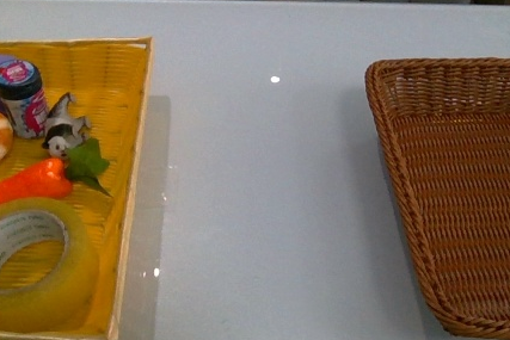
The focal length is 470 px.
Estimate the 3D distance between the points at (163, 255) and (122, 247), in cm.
9.2
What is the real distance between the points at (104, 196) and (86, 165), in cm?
3.7
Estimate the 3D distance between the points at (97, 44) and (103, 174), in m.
0.199
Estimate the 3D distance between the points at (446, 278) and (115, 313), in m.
0.296
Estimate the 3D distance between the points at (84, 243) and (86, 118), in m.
0.209
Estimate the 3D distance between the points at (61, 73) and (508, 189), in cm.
56.3
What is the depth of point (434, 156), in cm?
53.4
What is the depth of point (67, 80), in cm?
61.2
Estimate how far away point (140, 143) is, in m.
0.475
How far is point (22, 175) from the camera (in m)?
0.480
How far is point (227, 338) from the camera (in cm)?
41.5
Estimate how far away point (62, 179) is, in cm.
48.8
